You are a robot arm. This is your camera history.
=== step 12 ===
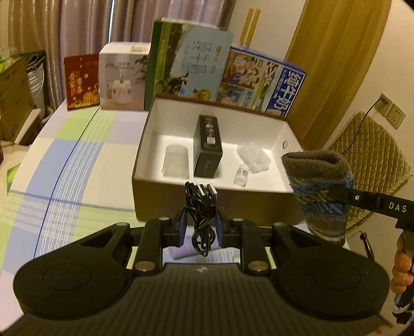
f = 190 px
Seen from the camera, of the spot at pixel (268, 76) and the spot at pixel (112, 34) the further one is the spot at pixel (112, 34).
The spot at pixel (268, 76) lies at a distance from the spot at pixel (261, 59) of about 61 mm.
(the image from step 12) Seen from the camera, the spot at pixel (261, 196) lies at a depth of 277 mm.
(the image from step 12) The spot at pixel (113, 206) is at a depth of 325 mm.
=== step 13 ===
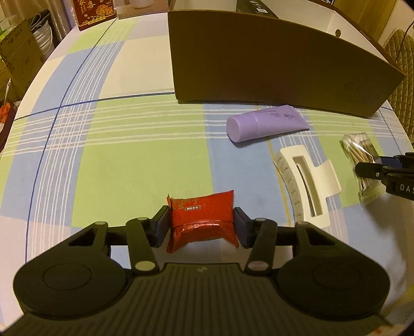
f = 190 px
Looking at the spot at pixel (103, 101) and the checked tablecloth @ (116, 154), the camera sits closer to the checked tablecloth @ (116, 154).
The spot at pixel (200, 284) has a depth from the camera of 52 mm.
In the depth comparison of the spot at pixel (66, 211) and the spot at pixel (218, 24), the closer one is the spot at pixel (218, 24).
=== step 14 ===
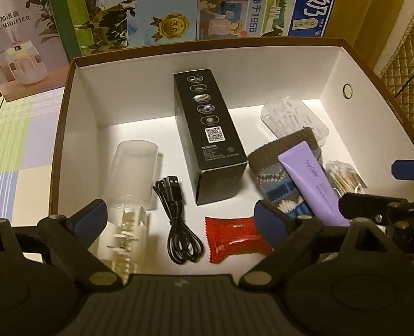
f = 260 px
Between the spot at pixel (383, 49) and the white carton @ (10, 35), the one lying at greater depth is the spot at pixel (383, 49).
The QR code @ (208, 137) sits 238 mm from the camera.
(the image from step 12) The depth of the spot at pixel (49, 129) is 405 mm.
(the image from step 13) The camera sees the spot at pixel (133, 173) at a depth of 189 mm.
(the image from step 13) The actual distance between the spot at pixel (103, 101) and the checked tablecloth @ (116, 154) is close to 95 mm.
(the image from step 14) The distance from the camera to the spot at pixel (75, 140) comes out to 224 mm.
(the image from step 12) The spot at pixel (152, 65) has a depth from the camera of 442 mm.
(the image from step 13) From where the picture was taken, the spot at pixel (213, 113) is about 228 mm away.
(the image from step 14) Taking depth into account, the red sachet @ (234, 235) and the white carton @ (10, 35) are 380 mm apart.
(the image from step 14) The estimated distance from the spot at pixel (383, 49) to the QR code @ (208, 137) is 918 mm.
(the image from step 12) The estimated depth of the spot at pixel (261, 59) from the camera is 498 mm.
